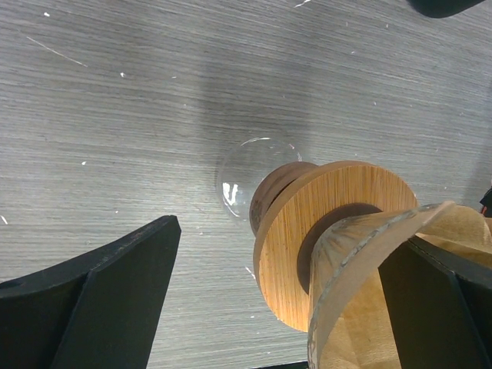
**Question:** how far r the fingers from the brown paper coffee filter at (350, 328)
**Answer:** ~0.059m

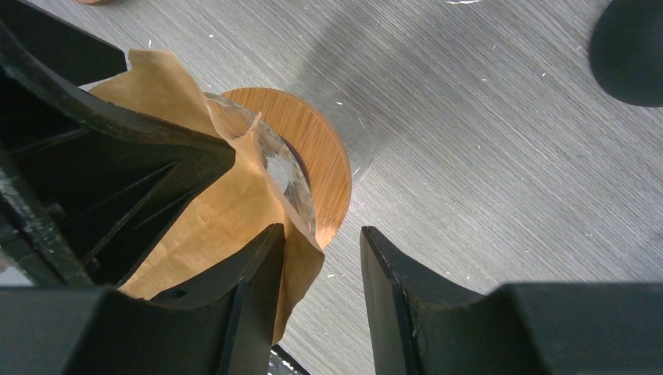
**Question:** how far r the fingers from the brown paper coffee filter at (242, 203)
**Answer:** ~0.043m

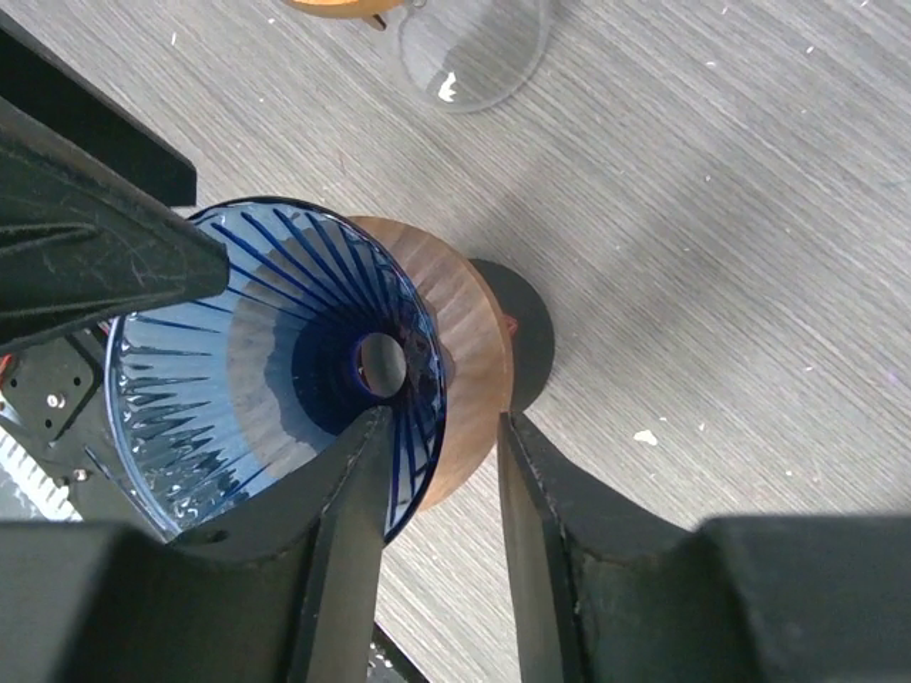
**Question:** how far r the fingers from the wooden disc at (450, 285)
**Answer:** ~0.053m

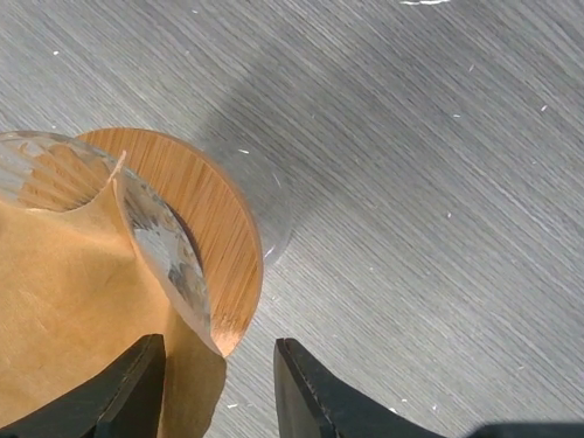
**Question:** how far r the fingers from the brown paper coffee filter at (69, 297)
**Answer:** ~0.046m

